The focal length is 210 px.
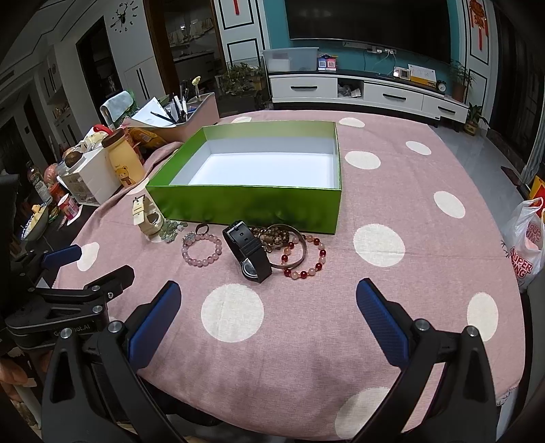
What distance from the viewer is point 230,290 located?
0.763 ft

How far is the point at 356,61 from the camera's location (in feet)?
4.860

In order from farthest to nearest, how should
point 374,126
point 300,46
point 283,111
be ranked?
point 300,46 → point 283,111 → point 374,126

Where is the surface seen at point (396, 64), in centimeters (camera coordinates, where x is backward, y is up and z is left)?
(-134.0, 155.5, -125.8)

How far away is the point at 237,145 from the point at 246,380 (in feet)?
1.365

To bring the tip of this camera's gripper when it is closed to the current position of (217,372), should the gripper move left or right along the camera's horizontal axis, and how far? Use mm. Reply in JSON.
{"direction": "left", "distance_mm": 54}

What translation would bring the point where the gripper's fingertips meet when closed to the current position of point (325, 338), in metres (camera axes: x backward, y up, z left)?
(-0.052, -0.081, -0.055)

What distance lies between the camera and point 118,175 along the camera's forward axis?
1.318 feet

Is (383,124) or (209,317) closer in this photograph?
(209,317)

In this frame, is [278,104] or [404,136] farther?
[278,104]

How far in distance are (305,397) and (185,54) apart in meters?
4.595

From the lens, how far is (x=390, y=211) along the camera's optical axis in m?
0.280

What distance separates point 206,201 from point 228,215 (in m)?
0.036

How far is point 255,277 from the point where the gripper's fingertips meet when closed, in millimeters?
112

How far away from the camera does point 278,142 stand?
1.318ft

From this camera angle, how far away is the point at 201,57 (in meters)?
2.708

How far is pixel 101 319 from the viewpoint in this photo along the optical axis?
8.4 centimetres

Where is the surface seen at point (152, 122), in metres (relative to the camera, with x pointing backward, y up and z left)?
(-0.441, 0.258, 0.305)

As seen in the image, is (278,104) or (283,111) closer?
(283,111)

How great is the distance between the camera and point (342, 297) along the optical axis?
20.9cm

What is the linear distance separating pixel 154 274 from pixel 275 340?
0.187 meters

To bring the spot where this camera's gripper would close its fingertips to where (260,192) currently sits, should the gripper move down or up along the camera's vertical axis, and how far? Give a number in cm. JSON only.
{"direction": "up", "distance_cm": 6.9}

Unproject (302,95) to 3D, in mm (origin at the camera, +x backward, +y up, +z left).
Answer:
(-1641, 1143, -302)

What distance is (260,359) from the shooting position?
17.6 centimetres

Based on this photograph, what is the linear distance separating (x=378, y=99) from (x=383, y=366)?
200.9 cm

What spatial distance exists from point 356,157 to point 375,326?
371mm

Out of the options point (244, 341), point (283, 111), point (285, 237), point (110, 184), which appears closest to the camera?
point (244, 341)
